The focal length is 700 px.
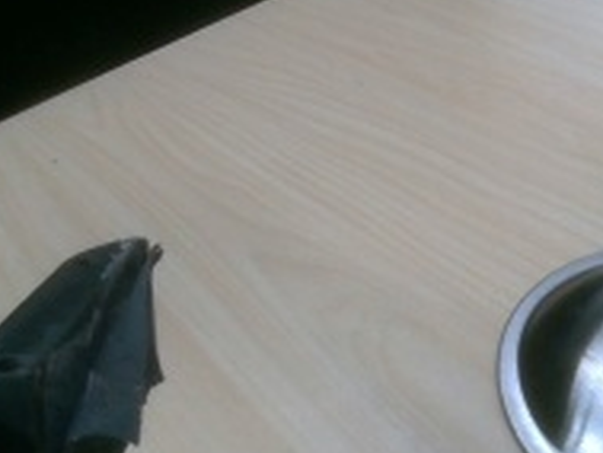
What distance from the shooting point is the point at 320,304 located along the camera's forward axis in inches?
12.91

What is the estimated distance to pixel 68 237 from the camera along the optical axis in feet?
1.326

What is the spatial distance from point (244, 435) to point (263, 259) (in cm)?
10.3

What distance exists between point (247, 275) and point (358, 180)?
0.090 meters

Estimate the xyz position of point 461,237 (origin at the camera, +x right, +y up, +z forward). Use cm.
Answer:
(8.0, -0.6, 34.4)

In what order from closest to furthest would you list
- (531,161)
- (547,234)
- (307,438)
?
(307,438) < (547,234) < (531,161)

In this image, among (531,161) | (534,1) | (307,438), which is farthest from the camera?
(534,1)

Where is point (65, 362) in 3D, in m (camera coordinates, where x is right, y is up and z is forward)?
(-0.024, -0.014, 0.071)

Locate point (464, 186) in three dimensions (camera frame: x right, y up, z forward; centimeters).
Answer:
(8.8, 2.2, 37.4)

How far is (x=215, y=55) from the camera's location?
55.2 cm

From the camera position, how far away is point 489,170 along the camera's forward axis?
1.249 feet

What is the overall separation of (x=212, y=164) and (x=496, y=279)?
19.6cm

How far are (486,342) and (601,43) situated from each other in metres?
0.274

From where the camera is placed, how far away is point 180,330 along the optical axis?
1.089ft

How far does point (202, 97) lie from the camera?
1.655 feet

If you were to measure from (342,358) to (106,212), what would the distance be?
0.621 feet

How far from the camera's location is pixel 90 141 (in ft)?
1.592

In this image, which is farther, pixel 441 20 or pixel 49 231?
pixel 441 20

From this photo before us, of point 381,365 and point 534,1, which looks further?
point 534,1

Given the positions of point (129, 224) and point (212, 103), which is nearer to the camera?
point (129, 224)

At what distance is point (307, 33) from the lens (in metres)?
0.552

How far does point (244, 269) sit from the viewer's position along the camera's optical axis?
35.6 cm

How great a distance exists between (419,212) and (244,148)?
0.132 m
